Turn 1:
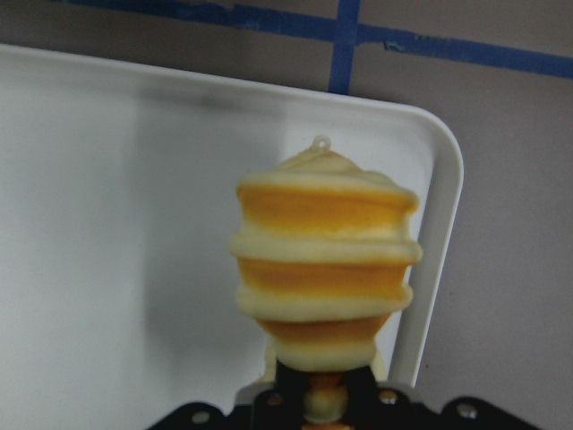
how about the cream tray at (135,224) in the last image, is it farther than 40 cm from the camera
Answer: No
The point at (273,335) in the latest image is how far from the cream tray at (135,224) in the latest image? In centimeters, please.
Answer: 10.8 cm
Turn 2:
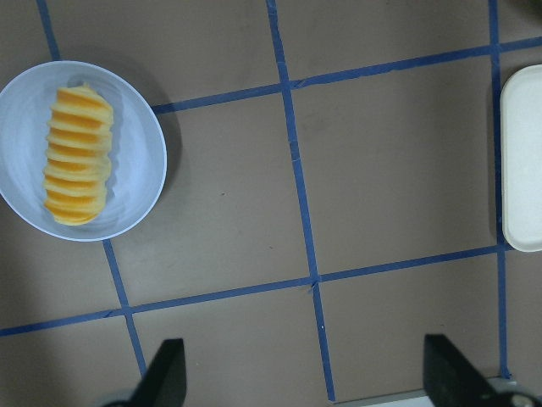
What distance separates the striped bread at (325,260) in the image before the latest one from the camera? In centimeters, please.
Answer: 12.3 cm
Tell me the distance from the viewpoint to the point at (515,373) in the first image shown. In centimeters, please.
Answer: 24.5 cm
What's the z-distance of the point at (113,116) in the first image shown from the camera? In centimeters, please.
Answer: 19.1 cm
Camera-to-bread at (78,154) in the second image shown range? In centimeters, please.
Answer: 41.8 cm
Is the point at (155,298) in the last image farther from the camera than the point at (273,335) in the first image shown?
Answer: Yes
